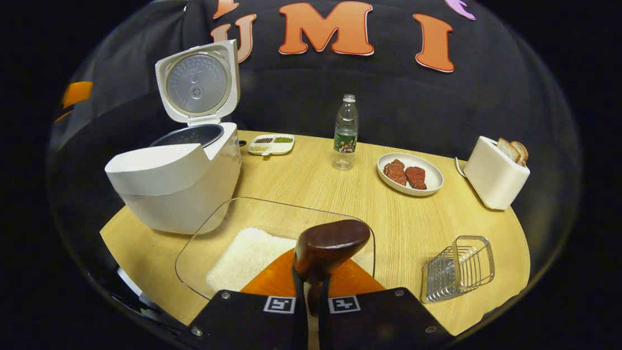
**How far into the scene is pixel (x=442, y=154), counting from the camera? No need to be exact. Reply in plain English.**
23 inches or so.

**At which pixel can you see the tabletop, and how far away, in inches?**
(x=342, y=199), 15 inches

**i need the depth for pixel (x=203, y=150)
No need to be exact. Reply in plain English.**
Around 8 inches.

